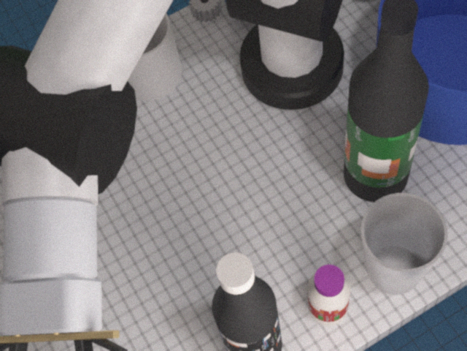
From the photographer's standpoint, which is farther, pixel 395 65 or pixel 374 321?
pixel 374 321

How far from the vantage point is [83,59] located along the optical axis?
58.4 cm

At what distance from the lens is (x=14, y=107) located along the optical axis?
0.598 m

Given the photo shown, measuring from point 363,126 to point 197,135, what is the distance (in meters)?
0.263

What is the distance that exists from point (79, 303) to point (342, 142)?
0.455m

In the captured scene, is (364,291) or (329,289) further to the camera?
(364,291)

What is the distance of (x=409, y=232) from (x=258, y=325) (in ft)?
0.758

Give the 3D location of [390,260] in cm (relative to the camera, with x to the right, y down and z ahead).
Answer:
(17.4, 9.4, 86.6)

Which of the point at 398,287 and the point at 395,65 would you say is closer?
the point at 395,65

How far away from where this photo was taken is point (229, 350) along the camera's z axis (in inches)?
30.72

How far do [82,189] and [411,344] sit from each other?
4.039 ft

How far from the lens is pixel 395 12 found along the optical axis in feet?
2.141

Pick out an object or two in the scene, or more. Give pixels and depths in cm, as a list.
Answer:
- cup [401, 241]: 86.3 cm

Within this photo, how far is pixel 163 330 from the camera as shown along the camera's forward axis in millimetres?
858

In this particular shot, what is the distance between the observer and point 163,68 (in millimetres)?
953

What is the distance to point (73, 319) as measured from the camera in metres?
0.580

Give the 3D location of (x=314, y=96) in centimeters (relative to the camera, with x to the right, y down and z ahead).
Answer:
(9.8, -9.5, 95.0)

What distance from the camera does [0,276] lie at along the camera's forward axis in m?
0.906
